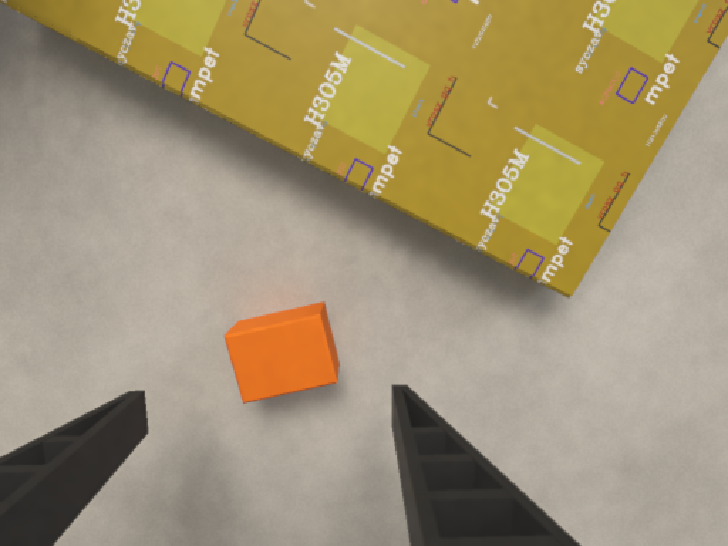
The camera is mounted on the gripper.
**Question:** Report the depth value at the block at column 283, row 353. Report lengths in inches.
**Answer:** 5.6 inches

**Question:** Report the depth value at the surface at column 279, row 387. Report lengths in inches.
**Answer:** 5.6 inches

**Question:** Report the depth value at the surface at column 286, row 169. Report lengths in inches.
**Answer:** 5.9 inches

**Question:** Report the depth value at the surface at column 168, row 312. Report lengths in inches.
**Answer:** 6.2 inches

